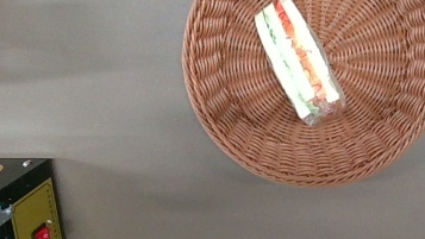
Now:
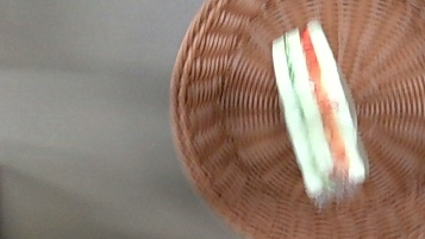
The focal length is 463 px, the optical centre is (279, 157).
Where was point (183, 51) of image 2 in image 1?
[187, 34]
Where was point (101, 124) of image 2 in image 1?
[131, 109]
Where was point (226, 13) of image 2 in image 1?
[215, 0]
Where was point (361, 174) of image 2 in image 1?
[337, 98]
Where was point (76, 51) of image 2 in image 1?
[103, 54]
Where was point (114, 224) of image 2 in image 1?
[155, 190]
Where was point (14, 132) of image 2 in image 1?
[64, 128]
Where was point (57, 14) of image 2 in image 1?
[83, 27]
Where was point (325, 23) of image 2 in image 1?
out of view
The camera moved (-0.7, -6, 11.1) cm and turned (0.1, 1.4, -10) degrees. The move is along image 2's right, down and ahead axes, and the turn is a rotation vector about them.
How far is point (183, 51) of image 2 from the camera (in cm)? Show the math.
Same point in image 1: (187, 34)
Lens distortion: small
Corrected for the turn = (187, 34) rotated by (-0.1, -1.4, 10) degrees = (198, 19)
Shift in y = 19 - 51 = -32 px
Pixels from centre = 19 - 157 = -138 px
Depth = (focal length * move down - pixels from centre * move ahead) / shift = (463 * (-6) - (-138) * 11.1) / (-32) = (-2778 - (-1531.8)) / (-32) = -1246.2 / (-32) = 38.9 cm
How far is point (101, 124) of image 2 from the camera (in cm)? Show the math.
Same point in image 1: (131, 109)
Lens distortion: small
Corrected for the turn = (131, 109) rotated by (-0.1, -1.4, 10) degrees = (129, 83)
Shift in y = 83 - 124 = -41 px
Pixels from centre = 83 - 157 = -74 px
Depth = (focal length * move down - pixels from centre * move ahead) / shift = (463 * (-6) - (-74) * 11.1) / (-41) = (-2778 - (-821.4)) / (-41) = -1956.6 / (-41) = 47.7 cm
